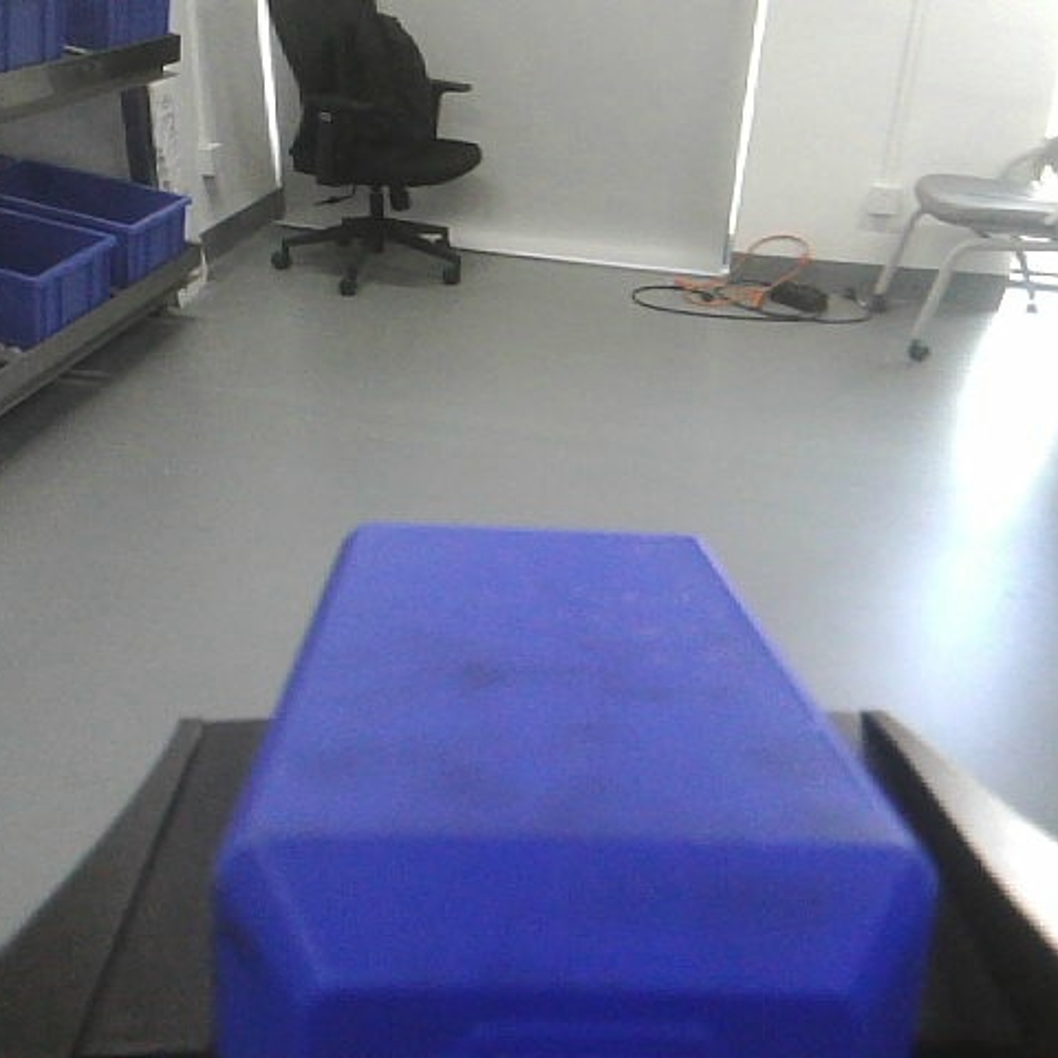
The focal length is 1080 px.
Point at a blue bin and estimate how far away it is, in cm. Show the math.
Position in the image: (549, 816)
Endpoints: (243, 792), (878, 792)
Size in pixels = 878 - 243 = 635 px
Real size ~ 4.3 cm
Depth = focal length * real size / size in pixels = 1080 * 4.3 / 635 = 7.3 cm
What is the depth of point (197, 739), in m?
0.099
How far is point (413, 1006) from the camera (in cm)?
6.0
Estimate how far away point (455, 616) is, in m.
0.099
